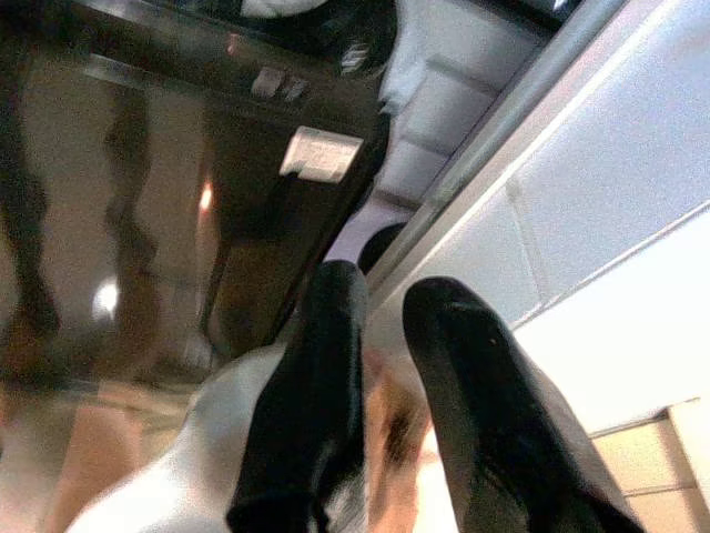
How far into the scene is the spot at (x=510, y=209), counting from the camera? 34.6 cm
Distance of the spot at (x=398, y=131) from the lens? 41.8 cm
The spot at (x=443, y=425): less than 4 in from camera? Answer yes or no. yes
